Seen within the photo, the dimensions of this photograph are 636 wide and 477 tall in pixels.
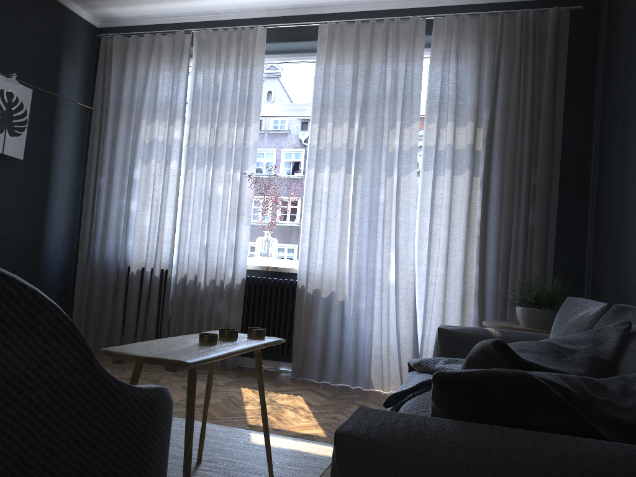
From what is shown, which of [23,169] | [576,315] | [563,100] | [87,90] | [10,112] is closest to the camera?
[576,315]

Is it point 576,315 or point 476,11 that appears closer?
point 576,315

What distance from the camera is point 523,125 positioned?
3857mm

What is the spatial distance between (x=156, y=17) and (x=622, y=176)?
13.3ft

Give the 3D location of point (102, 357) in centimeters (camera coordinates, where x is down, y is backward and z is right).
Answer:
(89, -443, -173)

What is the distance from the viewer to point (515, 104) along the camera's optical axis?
12.6 ft

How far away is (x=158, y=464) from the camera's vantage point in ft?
3.44

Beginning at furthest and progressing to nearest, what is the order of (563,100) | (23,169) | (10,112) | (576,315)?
(23,169), (10,112), (563,100), (576,315)

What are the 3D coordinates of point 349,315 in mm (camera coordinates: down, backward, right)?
(506, -4067, 232)

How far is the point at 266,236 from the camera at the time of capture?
4584 mm

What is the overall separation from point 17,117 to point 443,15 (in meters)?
3.32

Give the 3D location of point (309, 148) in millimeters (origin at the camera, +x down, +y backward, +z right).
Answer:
(-775, -4301, -65)

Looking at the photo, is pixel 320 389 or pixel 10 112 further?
pixel 10 112

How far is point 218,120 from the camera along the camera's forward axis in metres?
4.50

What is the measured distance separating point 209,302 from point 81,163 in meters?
1.90

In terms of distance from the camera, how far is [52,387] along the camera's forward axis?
33.8 inches

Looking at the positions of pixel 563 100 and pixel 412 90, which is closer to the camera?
pixel 563 100

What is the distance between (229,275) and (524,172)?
2339 mm

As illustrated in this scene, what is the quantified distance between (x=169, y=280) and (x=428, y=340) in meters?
2.15

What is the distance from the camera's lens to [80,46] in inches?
196

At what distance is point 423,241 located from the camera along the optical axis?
13.1 ft

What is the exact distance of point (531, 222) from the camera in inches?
150

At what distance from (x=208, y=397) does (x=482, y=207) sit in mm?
2465
